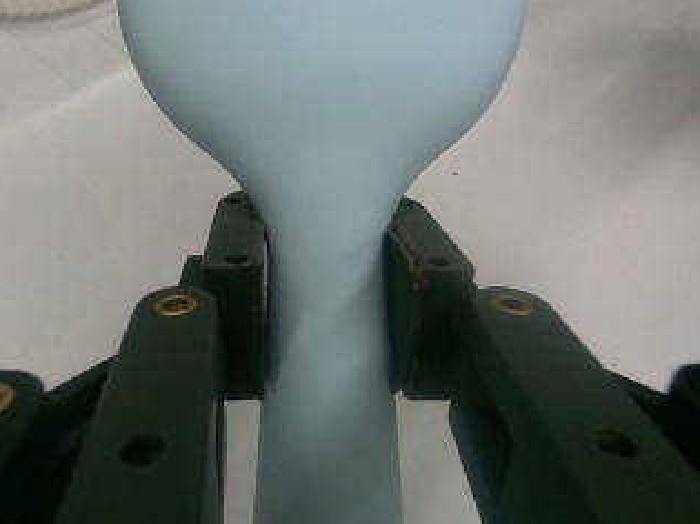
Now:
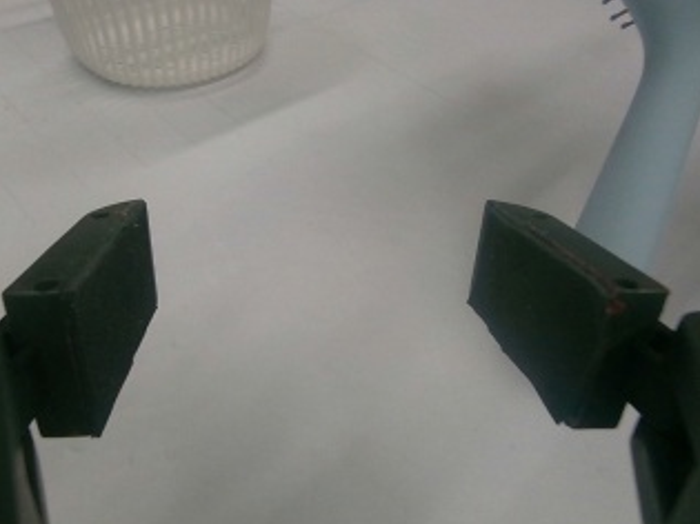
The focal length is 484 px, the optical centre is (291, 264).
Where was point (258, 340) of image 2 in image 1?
hidden
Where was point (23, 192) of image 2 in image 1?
out of view
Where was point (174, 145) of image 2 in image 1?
[51, 90]
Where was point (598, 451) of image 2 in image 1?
hidden
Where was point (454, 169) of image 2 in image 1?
hidden
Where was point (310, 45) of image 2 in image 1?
out of view
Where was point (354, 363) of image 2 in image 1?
hidden
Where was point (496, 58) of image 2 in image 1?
out of view
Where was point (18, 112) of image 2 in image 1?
out of view
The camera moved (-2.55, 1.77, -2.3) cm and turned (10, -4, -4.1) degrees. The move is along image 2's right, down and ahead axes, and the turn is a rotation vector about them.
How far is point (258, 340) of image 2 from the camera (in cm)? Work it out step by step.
Same point in image 1: hidden, so can't triangulate
Estimated depth ≈ 18.7 cm
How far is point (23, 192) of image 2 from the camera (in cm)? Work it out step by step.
Same point in image 1: out of view, so can't triangulate
Estimated depth ≈ 22.6 cm
